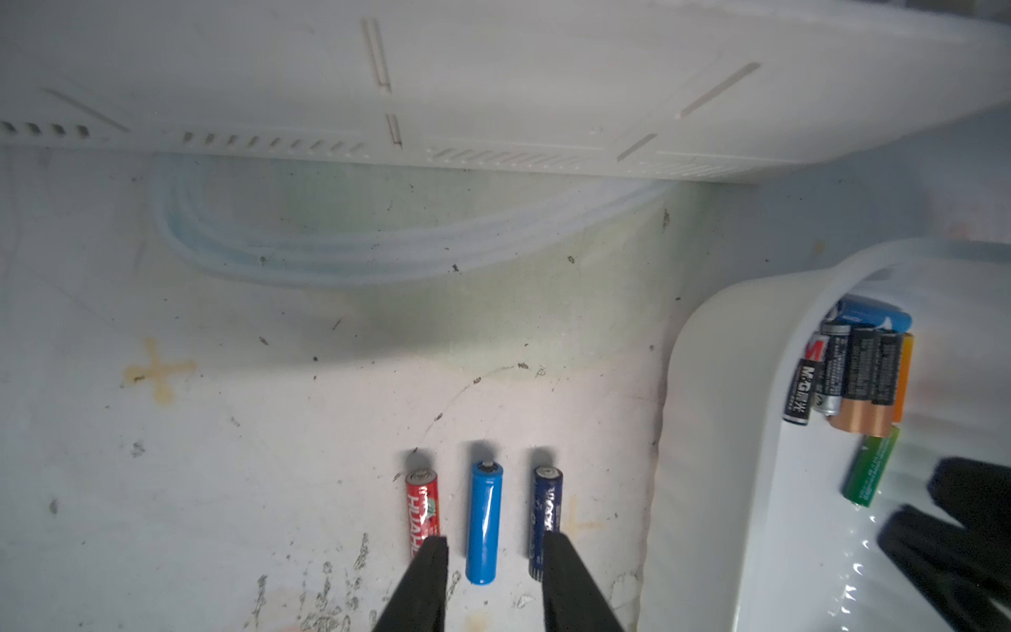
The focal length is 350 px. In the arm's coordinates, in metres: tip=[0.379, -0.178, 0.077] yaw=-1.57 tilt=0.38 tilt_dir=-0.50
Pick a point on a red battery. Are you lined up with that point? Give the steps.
Red battery: at (423, 485)
Going straight down, the gripper lands at: (468, 436)
Offset right in the image ≈ -0.020 m
Offset up in the image ≈ -0.013 m
Image right, in the arm's axes = (cos(yaw), sin(yaw)) = (cos(-1.57), sin(-1.57)) = (0.001, -1.000)
Image up, in the arm's axes = (-sin(yaw), cos(yaw)) = (1.000, 0.001)
Move = offset right * image right + offset up * image up = -0.020 * (0.001, -1.000) + (-0.013) * (1.000, 0.001) = (-0.013, 0.020) m
Goal = tip + move = (0.379, -0.178) + (-0.013, 0.020) = (0.366, -0.158) m
Length of the move = sqrt((-0.013)^2 + 0.020^2) = 0.024 m
Lined up (within 0.02 m)? 0.024 >= 0.02, so no
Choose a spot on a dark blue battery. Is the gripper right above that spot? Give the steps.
Dark blue battery: at (545, 507)
Going straight down, the gripper lands at: (468, 436)
Offset right in the image ≈ 0.032 m
Offset up in the image ≈ -0.028 m
Image right, in the arm's axes = (cos(yaw), sin(yaw)) = (cos(-1.57), sin(-1.57)) = (0.001, -1.000)
Image up, in the arm's axes = (-sin(yaw), cos(yaw)) = (1.000, 0.001)
Move = offset right * image right + offset up * image up = 0.032 * (0.001, -1.000) + (-0.028) * (1.000, 0.001) = (-0.028, -0.032) m
Goal = tip + move = (0.379, -0.178) + (-0.028, -0.032) = (0.351, -0.210) m
Length of the move = sqrt((-0.028)^2 + (-0.032)^2) = 0.043 m
Lined up (within 0.02 m)? 0.043 >= 0.02, so no
